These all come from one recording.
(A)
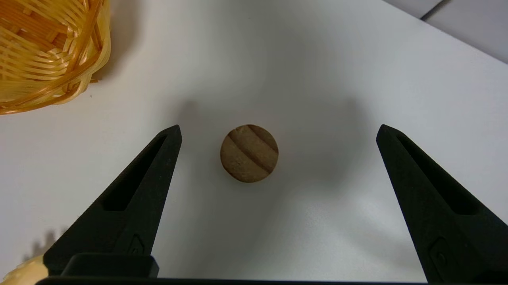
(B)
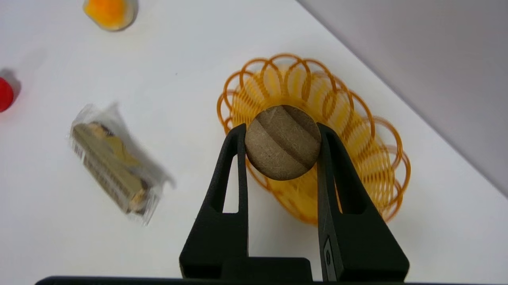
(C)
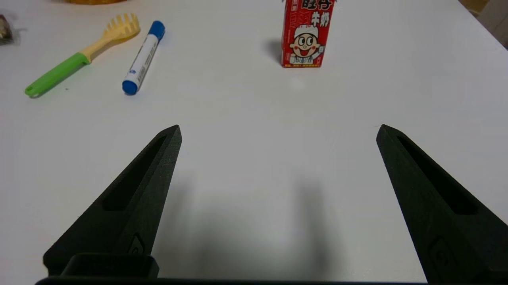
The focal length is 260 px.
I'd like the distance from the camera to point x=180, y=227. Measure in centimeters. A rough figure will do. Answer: Depth: 19 centimetres.
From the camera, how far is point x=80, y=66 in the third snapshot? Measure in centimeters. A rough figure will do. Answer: It's about 32 centimetres away.
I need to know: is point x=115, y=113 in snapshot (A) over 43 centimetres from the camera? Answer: No.
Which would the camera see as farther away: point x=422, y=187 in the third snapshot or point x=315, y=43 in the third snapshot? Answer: Point x=315, y=43 in the third snapshot is further.
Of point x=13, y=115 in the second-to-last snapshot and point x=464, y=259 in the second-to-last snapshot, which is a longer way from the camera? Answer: Point x=13, y=115 in the second-to-last snapshot, I'd say.
